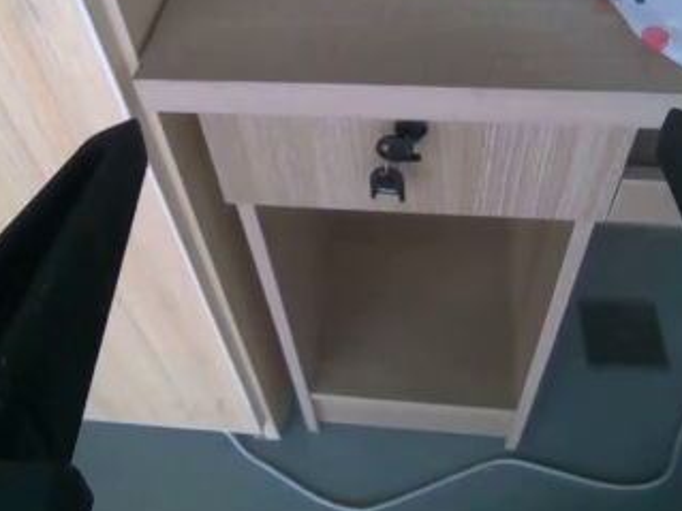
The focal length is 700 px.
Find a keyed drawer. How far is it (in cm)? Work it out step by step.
Location: (497, 169)
Opposite edges: (215, 162), (621, 173)
Span in the image = sqrt((621 - 215)**2 + (173 - 162)**2) = 406 px
Actual span ~ 28.8 cm
Depth = focal length * actual span / span in the image = 700 * 28.8 / 406 = 49.7 cm
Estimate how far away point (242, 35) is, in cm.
46.8
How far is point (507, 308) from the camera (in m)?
0.963
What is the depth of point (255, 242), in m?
0.624
